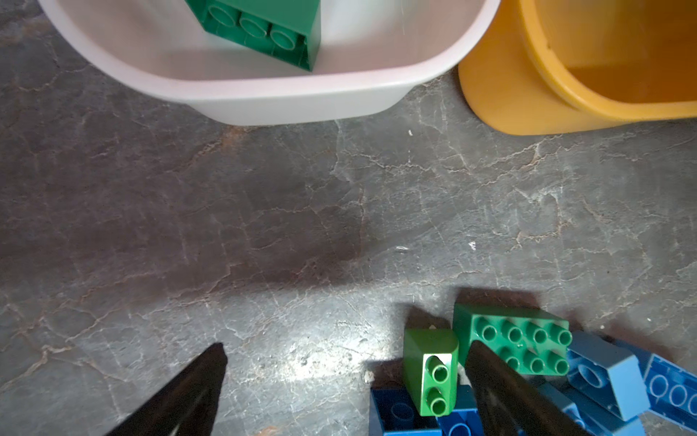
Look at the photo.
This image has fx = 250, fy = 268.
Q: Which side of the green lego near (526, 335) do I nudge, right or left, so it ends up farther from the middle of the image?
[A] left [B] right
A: A
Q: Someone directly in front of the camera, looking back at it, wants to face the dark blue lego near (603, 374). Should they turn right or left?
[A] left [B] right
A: A
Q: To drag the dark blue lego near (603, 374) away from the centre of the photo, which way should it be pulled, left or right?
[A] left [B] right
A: B
